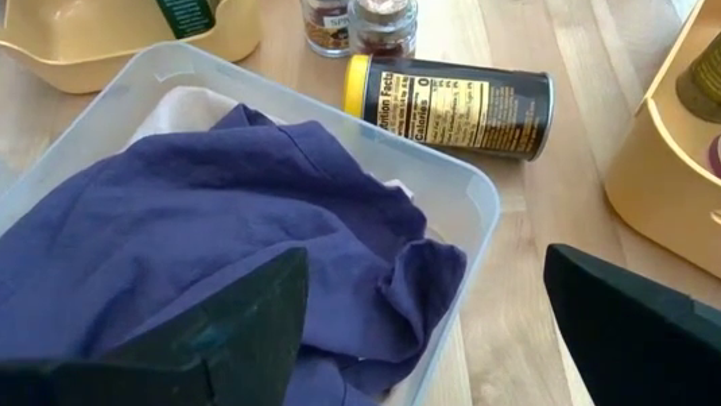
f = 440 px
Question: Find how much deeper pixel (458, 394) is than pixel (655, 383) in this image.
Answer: 14.3 cm.

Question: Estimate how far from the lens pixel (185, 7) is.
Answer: 25.3 cm.

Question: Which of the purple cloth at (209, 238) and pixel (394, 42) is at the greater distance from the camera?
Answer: Pixel (394, 42).

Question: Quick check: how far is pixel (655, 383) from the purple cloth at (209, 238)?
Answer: 14.5 cm.

